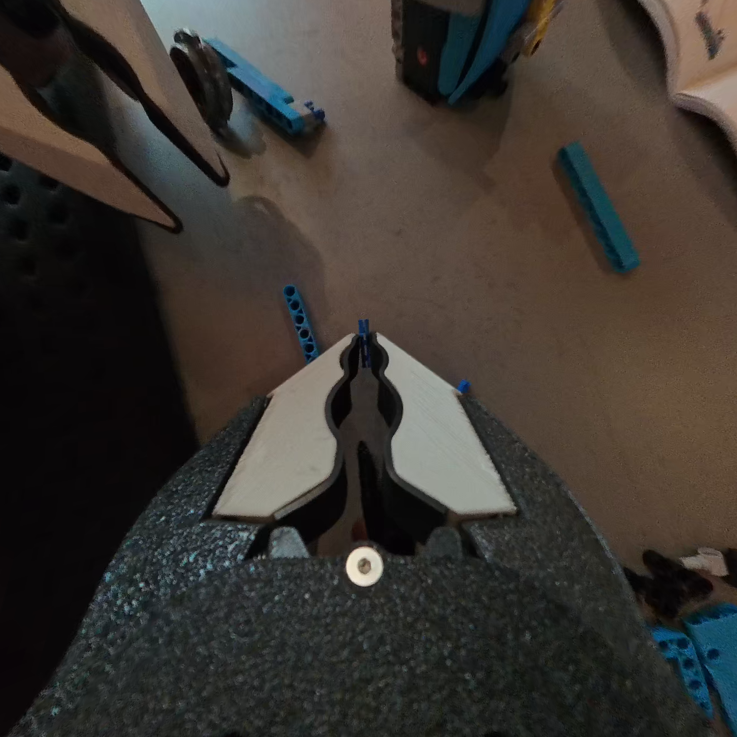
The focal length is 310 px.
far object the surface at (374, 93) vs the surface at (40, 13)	the surface at (374, 93)
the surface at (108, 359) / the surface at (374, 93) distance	21 centimeters
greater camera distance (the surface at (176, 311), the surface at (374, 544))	the surface at (176, 311)
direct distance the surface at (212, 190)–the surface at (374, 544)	21 centimeters
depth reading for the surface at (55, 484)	15 centimeters
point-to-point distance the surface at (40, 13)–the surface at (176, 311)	11 centimeters
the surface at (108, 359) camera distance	16 centimeters
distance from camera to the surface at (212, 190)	18 centimeters
